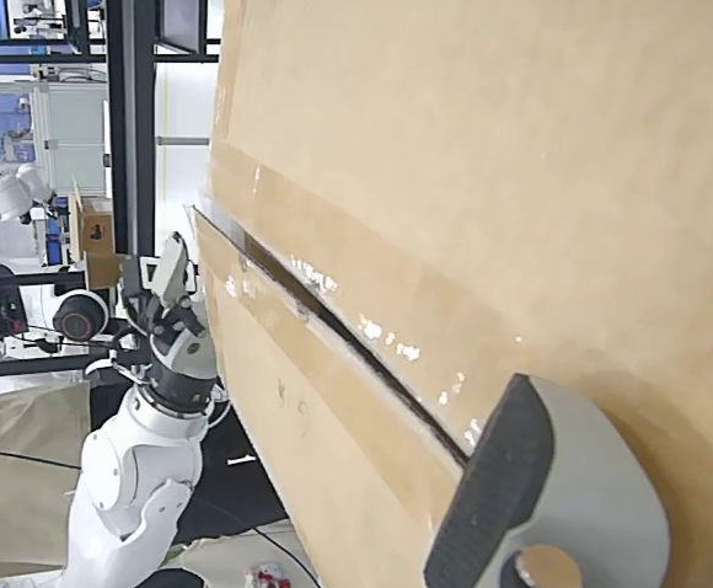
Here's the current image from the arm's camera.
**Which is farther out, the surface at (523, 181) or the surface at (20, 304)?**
the surface at (20, 304)

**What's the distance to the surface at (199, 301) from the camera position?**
44.6cm

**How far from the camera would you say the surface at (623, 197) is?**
11.0cm

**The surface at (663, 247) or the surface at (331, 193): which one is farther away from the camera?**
the surface at (331, 193)

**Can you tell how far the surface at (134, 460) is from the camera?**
48.3cm

